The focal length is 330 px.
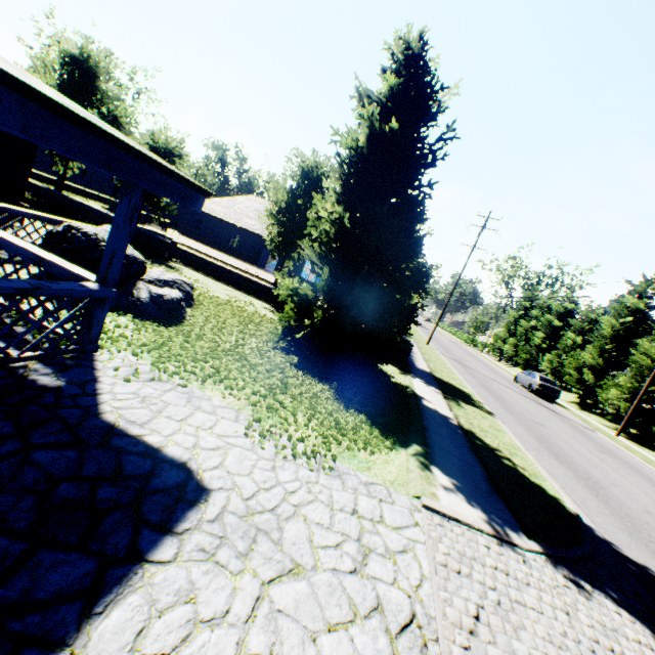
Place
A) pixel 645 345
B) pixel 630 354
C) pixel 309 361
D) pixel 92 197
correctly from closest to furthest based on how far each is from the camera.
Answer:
1. pixel 309 361
2. pixel 645 345
3. pixel 630 354
4. pixel 92 197

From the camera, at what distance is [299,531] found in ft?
11.0

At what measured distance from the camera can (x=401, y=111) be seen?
925cm

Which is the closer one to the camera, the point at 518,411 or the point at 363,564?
the point at 363,564

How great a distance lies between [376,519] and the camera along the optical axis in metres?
4.02

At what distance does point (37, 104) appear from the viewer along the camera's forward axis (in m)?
2.70

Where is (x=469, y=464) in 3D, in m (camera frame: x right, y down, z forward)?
(2.87, 2.77, 6.63)

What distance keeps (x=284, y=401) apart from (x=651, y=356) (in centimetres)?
2819

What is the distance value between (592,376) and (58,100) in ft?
115

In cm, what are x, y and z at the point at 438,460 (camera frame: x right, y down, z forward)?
(211, 252, 621)

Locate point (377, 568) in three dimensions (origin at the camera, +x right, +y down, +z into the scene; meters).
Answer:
(0.50, 2.44, 3.31)

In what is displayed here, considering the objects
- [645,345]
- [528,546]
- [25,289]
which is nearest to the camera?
[25,289]

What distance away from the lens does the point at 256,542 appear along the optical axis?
3033 millimetres

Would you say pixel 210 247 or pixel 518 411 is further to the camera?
pixel 210 247

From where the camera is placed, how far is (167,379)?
5.21 metres

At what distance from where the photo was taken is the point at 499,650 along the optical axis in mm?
2957

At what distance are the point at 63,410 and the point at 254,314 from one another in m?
8.65

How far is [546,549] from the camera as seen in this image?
474 centimetres

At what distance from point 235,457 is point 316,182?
15.0 meters

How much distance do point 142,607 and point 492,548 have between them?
4.19 metres

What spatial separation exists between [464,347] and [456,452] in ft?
161

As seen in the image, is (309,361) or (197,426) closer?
(197,426)

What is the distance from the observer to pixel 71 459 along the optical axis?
3092 mm
